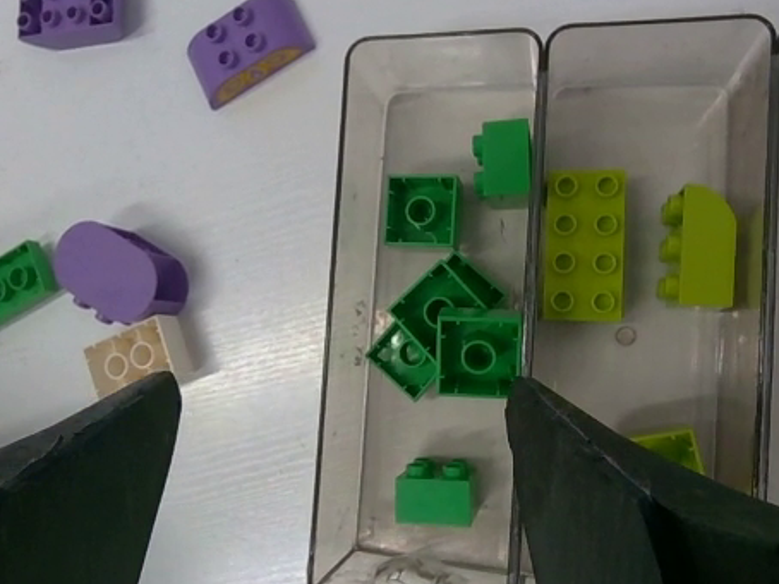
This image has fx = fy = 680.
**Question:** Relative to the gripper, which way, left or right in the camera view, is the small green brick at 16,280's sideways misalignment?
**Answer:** left

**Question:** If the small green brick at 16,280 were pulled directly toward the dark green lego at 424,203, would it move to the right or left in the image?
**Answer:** right

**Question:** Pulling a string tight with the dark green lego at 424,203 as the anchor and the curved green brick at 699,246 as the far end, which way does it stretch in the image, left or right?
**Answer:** right

